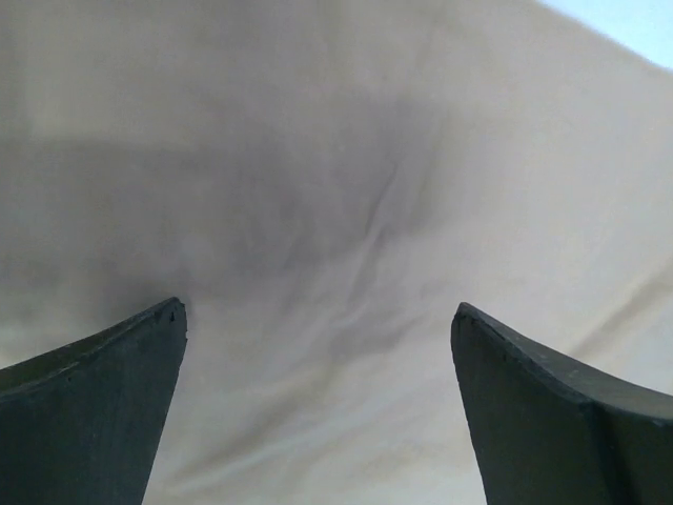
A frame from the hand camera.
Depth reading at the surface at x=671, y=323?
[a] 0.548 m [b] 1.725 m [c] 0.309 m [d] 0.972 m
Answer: [c]
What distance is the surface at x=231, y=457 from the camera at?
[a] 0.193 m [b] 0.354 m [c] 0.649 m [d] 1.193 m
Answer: [a]
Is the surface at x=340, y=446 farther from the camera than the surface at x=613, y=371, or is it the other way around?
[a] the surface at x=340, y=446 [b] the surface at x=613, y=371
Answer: [b]
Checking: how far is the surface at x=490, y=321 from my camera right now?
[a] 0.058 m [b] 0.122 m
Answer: [b]
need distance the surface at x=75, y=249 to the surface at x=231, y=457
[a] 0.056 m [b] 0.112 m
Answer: [b]
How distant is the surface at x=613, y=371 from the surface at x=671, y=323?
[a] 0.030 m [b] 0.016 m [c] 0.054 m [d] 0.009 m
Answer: [c]
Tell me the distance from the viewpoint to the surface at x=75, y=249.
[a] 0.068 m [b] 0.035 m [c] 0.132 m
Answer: [c]
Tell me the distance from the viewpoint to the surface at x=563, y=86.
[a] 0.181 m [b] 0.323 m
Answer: [a]
